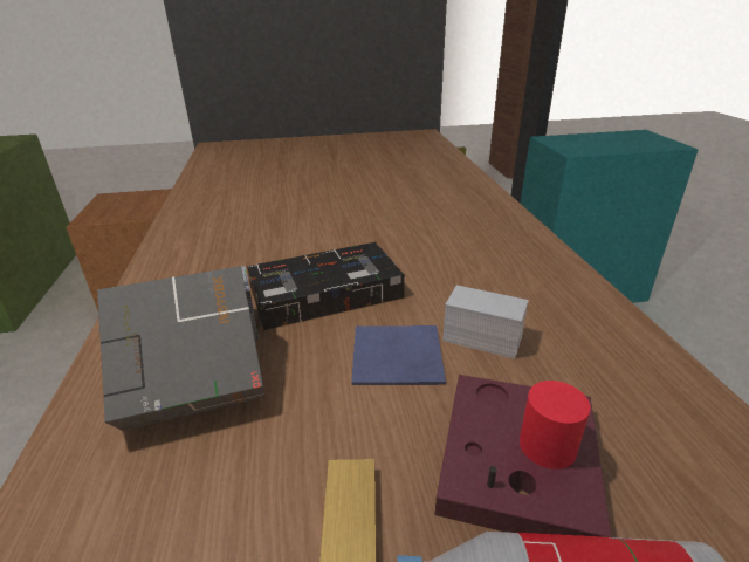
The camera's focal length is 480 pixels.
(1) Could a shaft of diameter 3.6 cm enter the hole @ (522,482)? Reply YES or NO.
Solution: NO
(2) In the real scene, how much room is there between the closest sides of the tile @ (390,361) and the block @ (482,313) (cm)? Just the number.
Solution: 0.4
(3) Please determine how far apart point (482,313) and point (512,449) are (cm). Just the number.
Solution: 13.6
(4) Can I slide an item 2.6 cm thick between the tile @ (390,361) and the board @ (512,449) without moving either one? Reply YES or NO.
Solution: NO
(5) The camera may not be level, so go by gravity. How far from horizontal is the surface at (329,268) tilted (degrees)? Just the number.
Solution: 0
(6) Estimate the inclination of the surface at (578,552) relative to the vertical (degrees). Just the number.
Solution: 73
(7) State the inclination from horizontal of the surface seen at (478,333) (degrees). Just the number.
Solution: 90
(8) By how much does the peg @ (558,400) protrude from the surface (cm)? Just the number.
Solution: 4.4
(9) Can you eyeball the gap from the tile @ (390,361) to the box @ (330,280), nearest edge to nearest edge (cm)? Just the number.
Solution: 3.3
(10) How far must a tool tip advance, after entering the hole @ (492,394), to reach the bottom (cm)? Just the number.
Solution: 0.3
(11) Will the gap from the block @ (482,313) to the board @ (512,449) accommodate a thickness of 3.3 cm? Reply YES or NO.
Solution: YES
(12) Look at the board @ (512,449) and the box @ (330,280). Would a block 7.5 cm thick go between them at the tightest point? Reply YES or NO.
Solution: YES
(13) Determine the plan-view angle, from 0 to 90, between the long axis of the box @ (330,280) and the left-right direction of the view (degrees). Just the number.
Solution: 21
